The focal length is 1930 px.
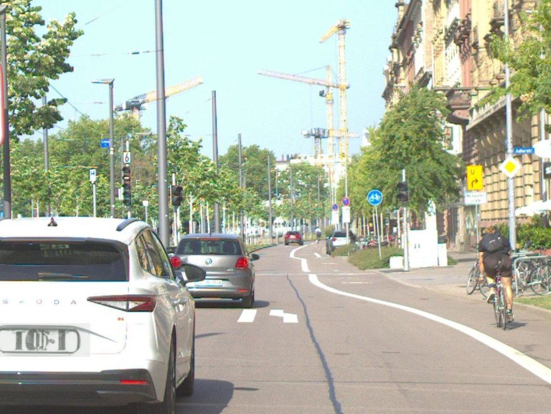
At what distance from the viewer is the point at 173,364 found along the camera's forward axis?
13579 mm

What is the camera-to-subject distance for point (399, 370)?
20.9 meters

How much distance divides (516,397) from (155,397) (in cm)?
539

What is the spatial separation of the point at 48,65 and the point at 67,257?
18.2 m

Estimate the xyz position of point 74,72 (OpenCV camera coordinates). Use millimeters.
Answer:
(-3276, -2188, 31453)

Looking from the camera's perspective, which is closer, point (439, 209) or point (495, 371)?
point (495, 371)

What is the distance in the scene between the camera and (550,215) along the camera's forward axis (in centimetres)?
6755

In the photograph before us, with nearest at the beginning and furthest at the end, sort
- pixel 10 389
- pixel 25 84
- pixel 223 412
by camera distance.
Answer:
pixel 10 389
pixel 223 412
pixel 25 84

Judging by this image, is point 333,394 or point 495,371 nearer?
point 333,394

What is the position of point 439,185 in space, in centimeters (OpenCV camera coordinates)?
(653, -84, 7754)

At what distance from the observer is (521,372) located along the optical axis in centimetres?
2097

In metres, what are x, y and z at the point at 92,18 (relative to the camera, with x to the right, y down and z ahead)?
(-2.97, -3.03, 31.35)

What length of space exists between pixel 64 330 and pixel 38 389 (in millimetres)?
442

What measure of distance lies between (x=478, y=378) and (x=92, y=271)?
303 inches

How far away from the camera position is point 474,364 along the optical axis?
21874 millimetres

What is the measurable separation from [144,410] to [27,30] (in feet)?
60.7

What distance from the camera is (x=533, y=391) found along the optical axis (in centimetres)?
1864

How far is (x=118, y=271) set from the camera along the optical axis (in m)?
13.3

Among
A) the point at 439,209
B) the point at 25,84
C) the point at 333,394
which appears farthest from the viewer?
the point at 439,209

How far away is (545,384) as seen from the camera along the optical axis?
19.3 meters

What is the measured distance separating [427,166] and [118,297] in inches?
2539

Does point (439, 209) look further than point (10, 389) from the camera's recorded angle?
Yes

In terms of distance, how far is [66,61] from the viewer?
31.2 meters
